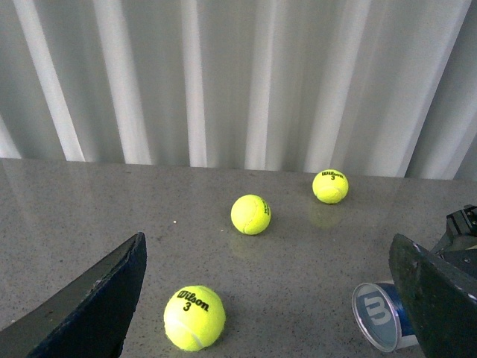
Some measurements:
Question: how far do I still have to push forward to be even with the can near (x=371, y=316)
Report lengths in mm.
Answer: Roughly 141 mm ahead of the tips.

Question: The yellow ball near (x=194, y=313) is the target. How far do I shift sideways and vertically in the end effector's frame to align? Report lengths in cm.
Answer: You'd move 5.4 cm to the left and 20.6 cm down.

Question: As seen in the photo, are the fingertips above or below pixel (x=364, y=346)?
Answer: In the photo, the fingertips are above pixel (x=364, y=346).

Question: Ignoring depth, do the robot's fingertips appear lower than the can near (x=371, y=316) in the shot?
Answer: No.

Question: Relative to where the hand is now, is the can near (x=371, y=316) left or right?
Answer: Confirmed: right.

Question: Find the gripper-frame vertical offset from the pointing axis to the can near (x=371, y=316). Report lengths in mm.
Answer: The TCP, moving up or down in the gripper's own frame to center on the can near (x=371, y=316), needs to go 234 mm down.

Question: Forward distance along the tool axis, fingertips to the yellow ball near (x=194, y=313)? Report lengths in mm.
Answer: The yellow ball near (x=194, y=313): 125 mm.

